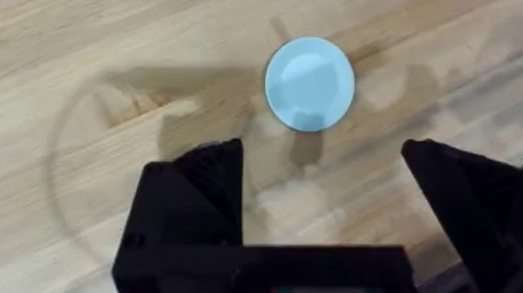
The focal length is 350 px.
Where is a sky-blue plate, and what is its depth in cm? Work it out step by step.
Position in the image: (310, 82)
Endpoints: (309, 37), (309, 131)
Size in pixels = 131 - 37 = 94 px
Physical size ≈ 11.4 cm
Distance from the camera = focal length * physical size / size in pixels = 350 * 11.4 / 94 = 42.4 cm
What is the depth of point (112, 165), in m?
0.39
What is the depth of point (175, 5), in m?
0.40
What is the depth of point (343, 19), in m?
0.44
